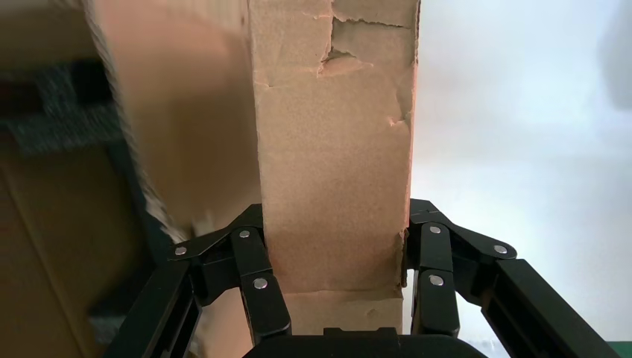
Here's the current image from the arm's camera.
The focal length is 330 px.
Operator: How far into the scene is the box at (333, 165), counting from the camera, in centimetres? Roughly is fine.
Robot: 12 cm.
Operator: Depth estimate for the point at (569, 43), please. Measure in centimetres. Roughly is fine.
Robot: Roughly 32 cm from the viewpoint.
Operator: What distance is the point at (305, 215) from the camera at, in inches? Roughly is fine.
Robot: Around 5 in.
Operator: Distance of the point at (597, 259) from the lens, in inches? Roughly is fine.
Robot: Looks like 15 in.
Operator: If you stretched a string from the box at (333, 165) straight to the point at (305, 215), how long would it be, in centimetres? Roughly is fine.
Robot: My estimate is 2 cm.
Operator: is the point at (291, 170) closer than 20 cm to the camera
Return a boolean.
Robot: True
